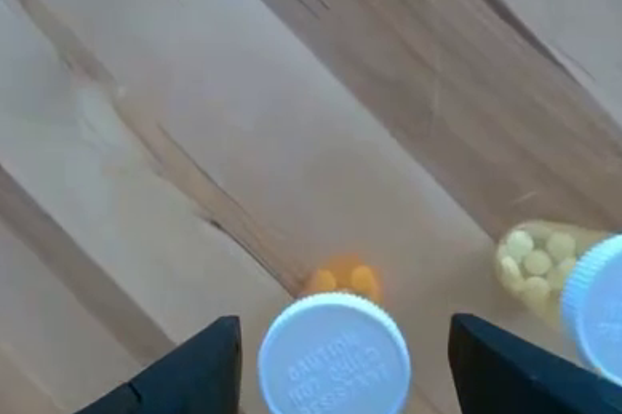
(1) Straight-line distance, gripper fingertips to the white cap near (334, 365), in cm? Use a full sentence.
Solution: From the end effector fingertips to the white cap near (334, 365) it is 2.2cm.
